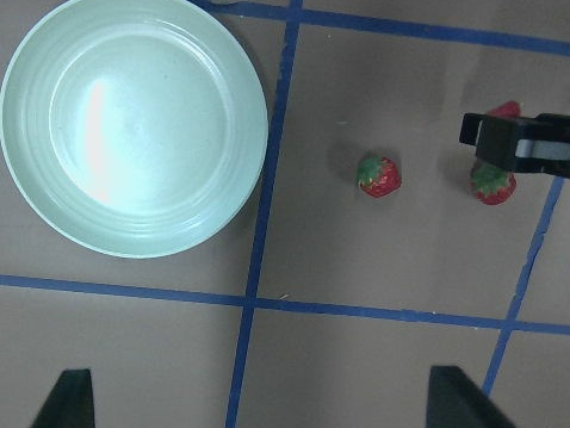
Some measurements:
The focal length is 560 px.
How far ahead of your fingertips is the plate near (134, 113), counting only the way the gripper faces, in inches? Something like 11.2 inches.
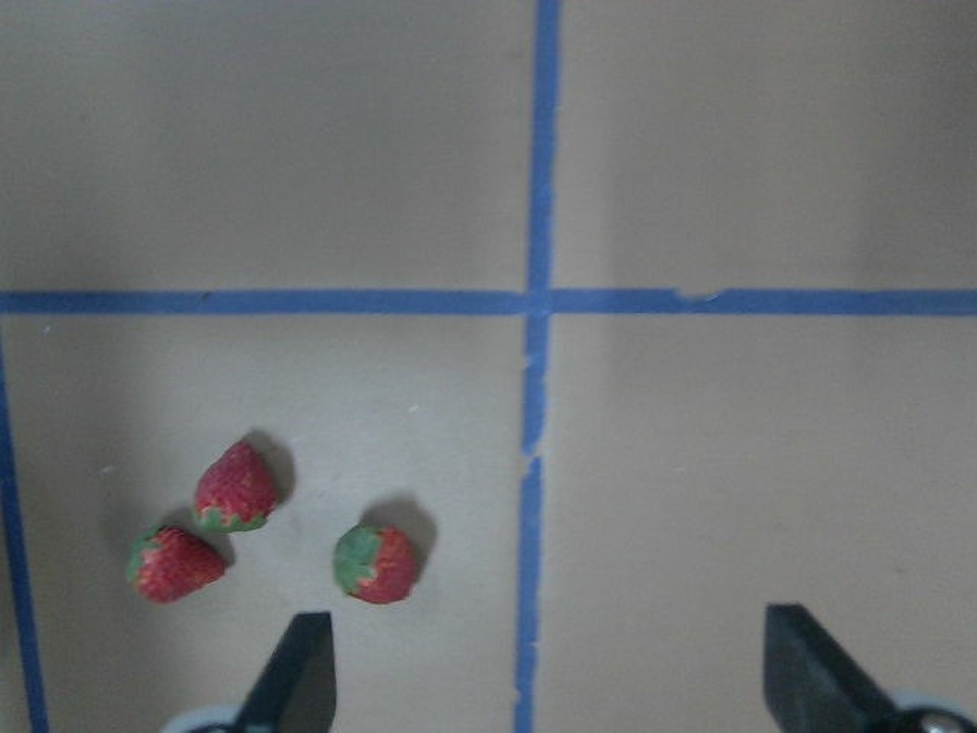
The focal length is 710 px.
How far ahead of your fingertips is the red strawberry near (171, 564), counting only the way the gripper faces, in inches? Something like 4.9 inches.
